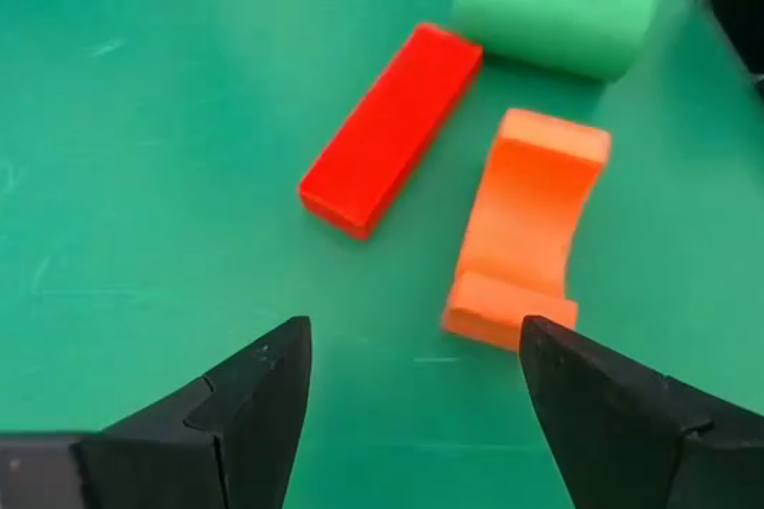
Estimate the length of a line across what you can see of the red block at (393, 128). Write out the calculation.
True size ≈ 2.5 cm
Edges: (359, 105), (424, 148)
Size in the image = √((424 − 359)² + (148 − 105)²) = 78 px
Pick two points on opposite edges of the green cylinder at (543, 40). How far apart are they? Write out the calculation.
True size ≈ 5.1 cm
Edges: (476, 40), (643, 40)
Size in the image = 643 − 476 = 167 px
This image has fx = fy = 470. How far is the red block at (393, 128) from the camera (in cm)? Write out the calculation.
Distance = focal length × true size ÷ size in the image = 470 × 2.5 ÷ 78 = 15.1 cm
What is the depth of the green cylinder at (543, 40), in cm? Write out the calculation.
Distance = focal length × true size ÷ size in the image = 470 × 5.1 ÷ 167 = 14.4 cm
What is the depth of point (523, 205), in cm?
13.2
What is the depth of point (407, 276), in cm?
14.8
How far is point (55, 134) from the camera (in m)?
0.17
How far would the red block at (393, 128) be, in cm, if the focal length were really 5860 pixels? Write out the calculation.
Distance = focal length × true size ÷ size in the image = 5860 × 2.5 ÷ 78 = 187.8 cm
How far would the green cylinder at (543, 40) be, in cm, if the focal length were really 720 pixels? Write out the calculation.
Distance = focal length × true size ÷ size in the image = 720 × 5.1 ÷ 167 = 22.0 cm
